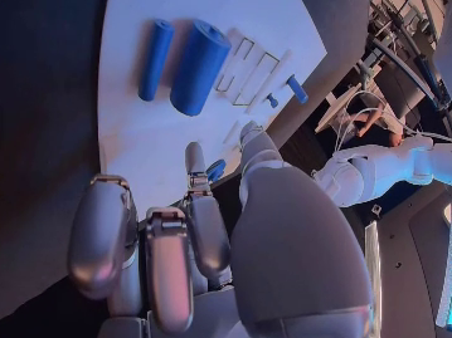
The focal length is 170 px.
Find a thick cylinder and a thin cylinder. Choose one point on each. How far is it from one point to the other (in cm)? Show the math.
Thick cylinder: pixel (198, 65), depth: about 11.2 cm
Thin cylinder: pixel (156, 59), depth: about 9.5 cm
Gap across the image: about 2.6 cm
Depth gap = 11.2 - 9.5 = 1.7 cm
Distance = sqrt(gap across the image^2 + depth gap^2) = sqrt(2.6^2 + 1.7^2) = 3.1 cm
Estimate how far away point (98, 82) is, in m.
0.09
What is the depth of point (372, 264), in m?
2.00
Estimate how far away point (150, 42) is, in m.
0.09
